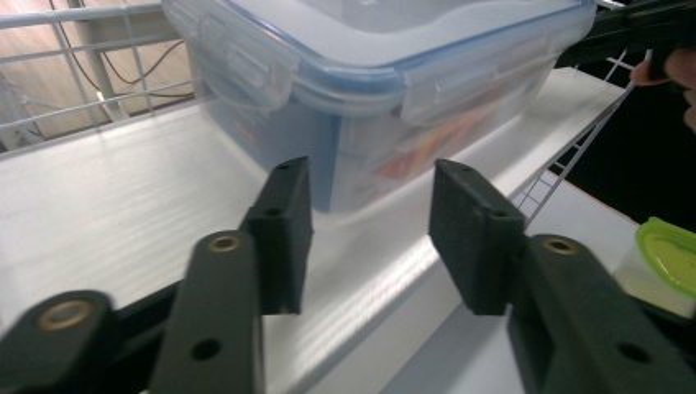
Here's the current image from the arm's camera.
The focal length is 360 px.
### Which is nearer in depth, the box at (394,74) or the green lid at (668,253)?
the box

